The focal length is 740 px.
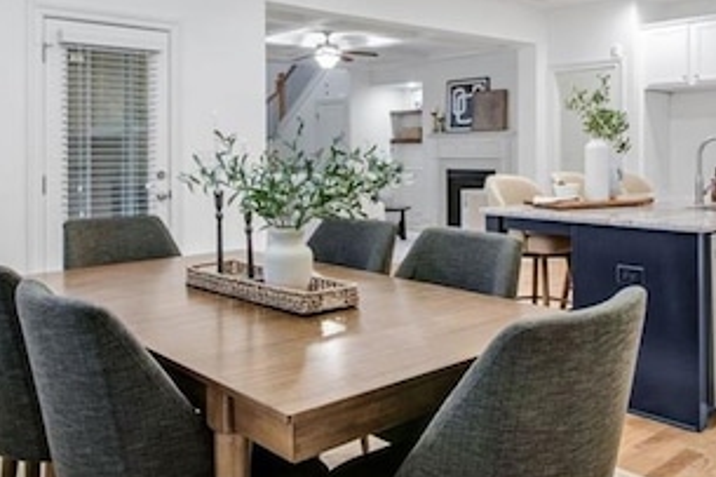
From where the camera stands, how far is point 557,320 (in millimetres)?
1204

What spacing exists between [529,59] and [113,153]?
447cm

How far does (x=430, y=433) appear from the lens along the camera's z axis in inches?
52.6

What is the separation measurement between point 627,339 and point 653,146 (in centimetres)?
613

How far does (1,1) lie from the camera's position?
3.86 meters

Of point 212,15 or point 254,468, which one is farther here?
point 212,15

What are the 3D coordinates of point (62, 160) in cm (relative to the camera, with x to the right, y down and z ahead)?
(-167, -45, 416)

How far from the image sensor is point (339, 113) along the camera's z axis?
425 inches

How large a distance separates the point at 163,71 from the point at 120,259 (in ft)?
6.22

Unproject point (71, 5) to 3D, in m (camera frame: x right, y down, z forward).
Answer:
(-1.62, -1.32, 4.09)

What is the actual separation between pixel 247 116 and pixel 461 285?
115 inches

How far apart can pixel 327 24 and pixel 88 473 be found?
17.9 ft

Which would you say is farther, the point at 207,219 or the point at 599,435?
the point at 207,219

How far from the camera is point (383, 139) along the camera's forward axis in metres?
10.3

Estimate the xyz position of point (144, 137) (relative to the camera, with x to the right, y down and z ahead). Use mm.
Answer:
(-1307, -628, 4501)

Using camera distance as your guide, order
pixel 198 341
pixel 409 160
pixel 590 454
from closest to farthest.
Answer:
pixel 590 454
pixel 198 341
pixel 409 160

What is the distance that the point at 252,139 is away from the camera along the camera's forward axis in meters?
4.94

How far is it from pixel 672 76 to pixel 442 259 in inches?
197

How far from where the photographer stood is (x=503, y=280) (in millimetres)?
2266

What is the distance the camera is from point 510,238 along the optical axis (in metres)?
2.31

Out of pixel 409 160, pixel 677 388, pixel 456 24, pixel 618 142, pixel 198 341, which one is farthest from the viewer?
pixel 409 160

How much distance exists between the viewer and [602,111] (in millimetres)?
3921
